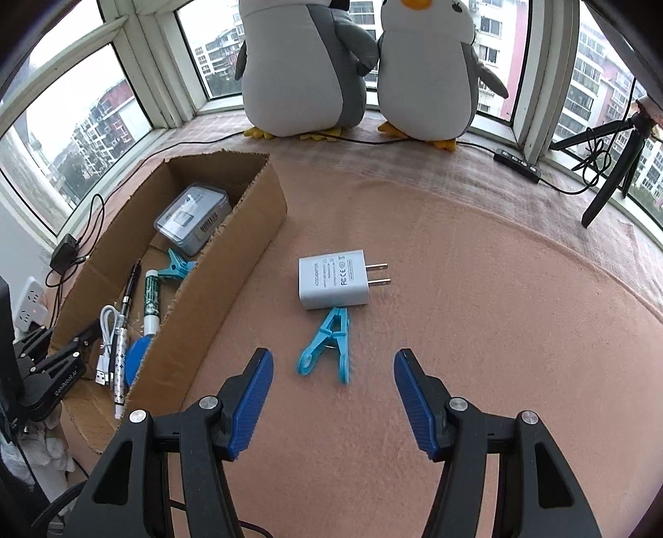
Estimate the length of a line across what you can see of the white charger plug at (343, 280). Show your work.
True size ≈ 3.8 cm
Endpoints: (340, 252), (347, 306)
Size in the image = √((347 − 340)² + (306 − 252)²) = 54 px
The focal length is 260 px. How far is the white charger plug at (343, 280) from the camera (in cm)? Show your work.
Distance from the camera = focal length × true size / size in the image = 260 × 3.8 / 54 = 18.3 cm
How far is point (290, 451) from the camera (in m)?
0.142
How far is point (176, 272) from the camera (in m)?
0.190
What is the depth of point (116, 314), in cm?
18.7
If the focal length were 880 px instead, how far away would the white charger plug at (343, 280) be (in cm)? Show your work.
Distance from the camera = focal length × true size / size in the image = 880 × 3.8 / 54 = 61.9 cm
